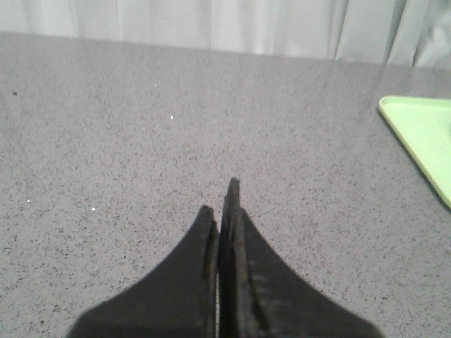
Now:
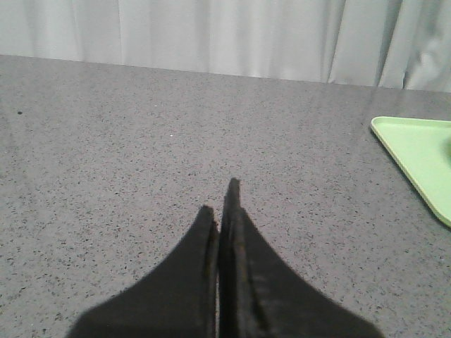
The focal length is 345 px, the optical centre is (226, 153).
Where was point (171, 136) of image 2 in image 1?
[171, 118]
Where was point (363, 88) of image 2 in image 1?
[371, 65]
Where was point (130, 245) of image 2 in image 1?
[130, 233]
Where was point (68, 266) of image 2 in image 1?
[66, 255]
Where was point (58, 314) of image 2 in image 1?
[56, 305]
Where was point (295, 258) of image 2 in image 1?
[299, 246]
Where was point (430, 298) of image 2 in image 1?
[436, 288]
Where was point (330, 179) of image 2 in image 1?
[336, 163]
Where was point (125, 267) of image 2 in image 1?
[124, 257]
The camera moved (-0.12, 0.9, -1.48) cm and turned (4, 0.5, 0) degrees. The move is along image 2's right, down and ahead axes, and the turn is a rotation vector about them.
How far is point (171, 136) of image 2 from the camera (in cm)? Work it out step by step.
Match in image 1: (171, 118)
Lens distortion: small
With the camera's turn undone = (171, 118) rotated by (-4, -0.5, 0) degrees = (168, 142)
Shift in y = 142 - 136 = 6 px, too small to triangulate
Depth ≈ 50.6 cm
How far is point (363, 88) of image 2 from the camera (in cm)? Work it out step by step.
Match in image 1: (371, 65)
Lens distortion: small
With the camera's turn undone = (371, 65) rotated by (-4, -0.5, 0) degrees = (365, 91)
Shift in y = 91 - 88 = 3 px, too small to triangulate
Depth ≈ 73.8 cm
